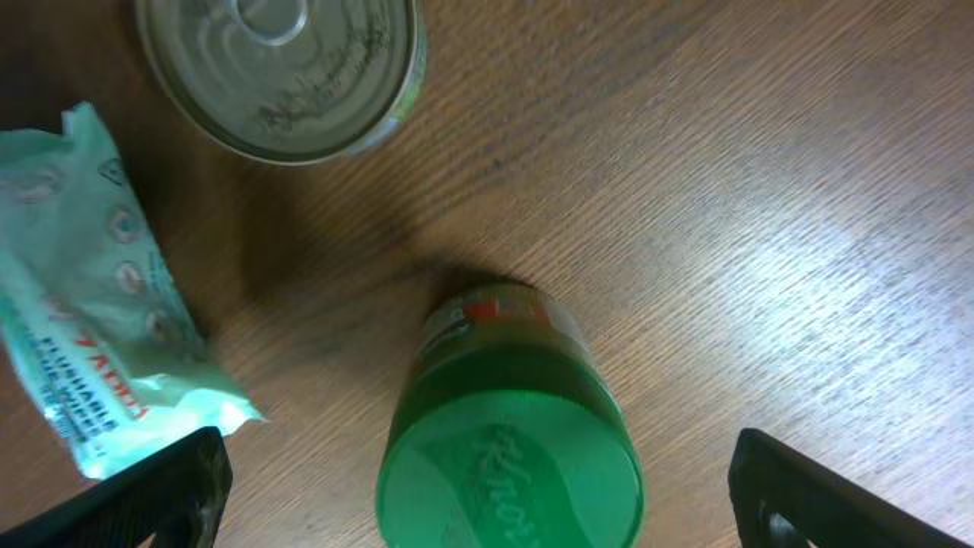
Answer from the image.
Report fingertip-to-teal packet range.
From the end effector fingertips to the teal packet it is 11.8 centimetres.
